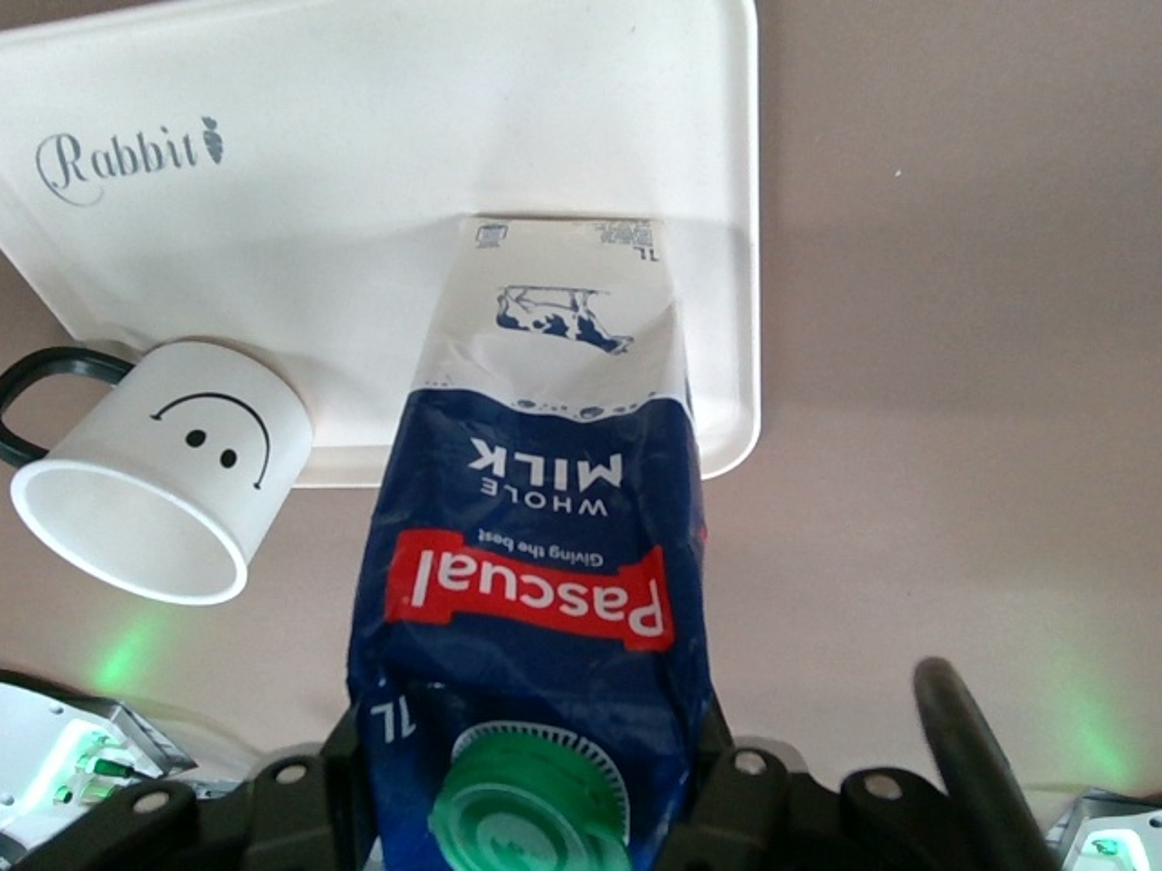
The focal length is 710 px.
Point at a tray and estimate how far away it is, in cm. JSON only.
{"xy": [251, 173], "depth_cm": 26.5}
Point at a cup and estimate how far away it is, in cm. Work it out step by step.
Position in the image: (131, 507)
Opposite edges: (156, 349), (156, 599)
Apparent size = 599 - 349 = 250 px
True size ≈ 11.5 cm
Depth = focal length * true size / apparent size = 710 * 11.5 / 250 = 32.7 cm
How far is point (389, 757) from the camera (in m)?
0.12
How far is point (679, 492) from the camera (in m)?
0.15
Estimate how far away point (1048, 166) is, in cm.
22.6
